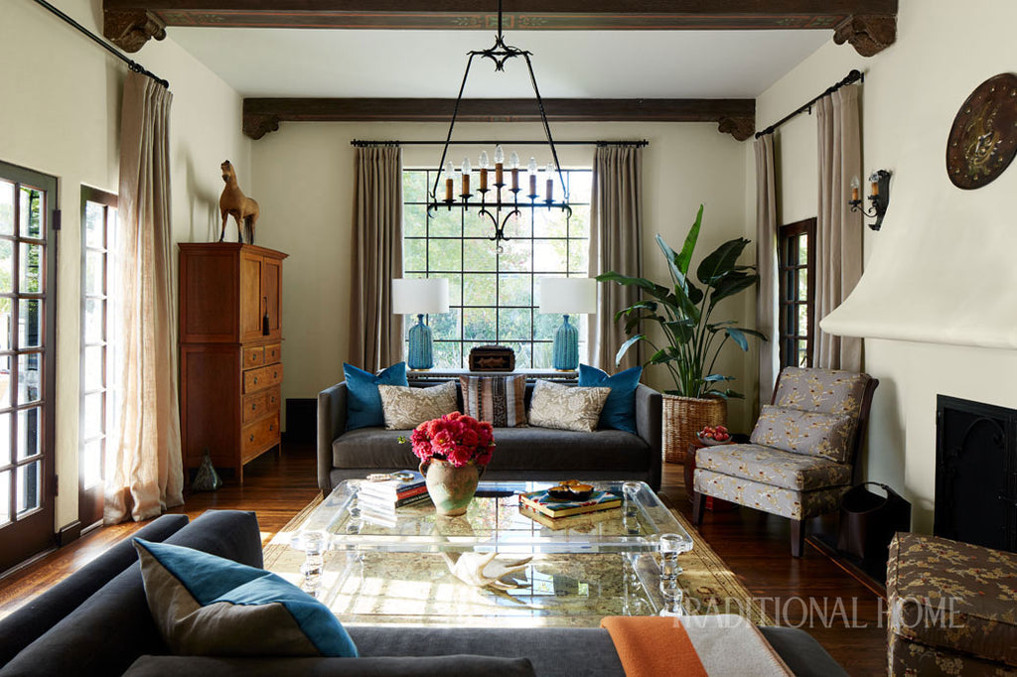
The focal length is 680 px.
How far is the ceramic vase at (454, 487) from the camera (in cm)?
287.3
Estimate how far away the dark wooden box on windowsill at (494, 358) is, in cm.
533.6
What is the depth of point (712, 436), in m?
4.29
